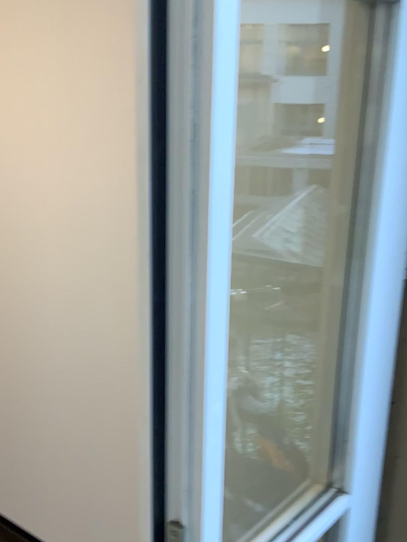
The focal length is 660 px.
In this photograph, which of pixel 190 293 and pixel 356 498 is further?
pixel 356 498

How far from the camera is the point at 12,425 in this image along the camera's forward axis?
86.7 inches

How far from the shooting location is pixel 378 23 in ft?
2.98

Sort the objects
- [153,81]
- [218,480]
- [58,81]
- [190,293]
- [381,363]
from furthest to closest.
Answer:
1. [58,81]
2. [381,363]
3. [218,480]
4. [190,293]
5. [153,81]

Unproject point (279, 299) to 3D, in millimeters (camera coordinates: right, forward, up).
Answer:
(161, 1384, -60)

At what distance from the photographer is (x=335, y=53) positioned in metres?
0.96

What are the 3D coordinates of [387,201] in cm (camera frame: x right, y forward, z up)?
(27, 97, 10)

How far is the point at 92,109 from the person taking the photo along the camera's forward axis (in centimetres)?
166

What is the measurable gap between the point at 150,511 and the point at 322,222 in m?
0.62

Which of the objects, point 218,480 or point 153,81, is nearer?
point 153,81

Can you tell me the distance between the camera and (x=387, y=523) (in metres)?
1.24

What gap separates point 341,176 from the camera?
982 millimetres

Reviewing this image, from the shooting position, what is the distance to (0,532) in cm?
239

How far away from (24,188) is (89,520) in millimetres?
1062

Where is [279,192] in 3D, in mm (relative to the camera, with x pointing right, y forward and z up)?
(153, 1323, 159)

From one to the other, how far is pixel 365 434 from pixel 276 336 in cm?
32

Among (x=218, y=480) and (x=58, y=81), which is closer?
(x=218, y=480)

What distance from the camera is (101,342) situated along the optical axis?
182cm

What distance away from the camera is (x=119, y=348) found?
5.83 ft

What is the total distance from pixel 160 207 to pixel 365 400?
645 millimetres

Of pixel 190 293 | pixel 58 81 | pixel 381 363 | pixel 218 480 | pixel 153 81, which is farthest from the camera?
pixel 58 81

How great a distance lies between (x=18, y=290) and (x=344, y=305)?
49.5 inches

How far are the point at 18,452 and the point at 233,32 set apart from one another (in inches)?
75.3
